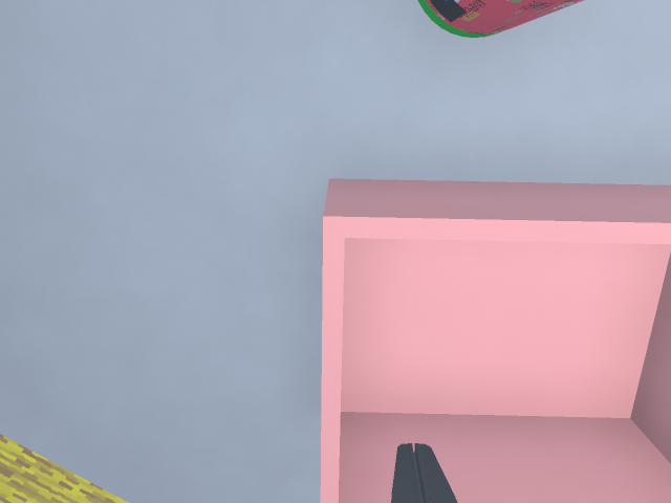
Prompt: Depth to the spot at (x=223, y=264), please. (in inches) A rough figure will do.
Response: 10

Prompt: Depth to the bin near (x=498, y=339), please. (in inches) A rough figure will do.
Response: 11

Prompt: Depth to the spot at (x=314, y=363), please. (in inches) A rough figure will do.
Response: 11

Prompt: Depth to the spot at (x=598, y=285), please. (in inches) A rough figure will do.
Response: 10

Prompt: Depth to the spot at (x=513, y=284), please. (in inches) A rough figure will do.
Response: 10

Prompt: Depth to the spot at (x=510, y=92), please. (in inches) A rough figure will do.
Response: 9

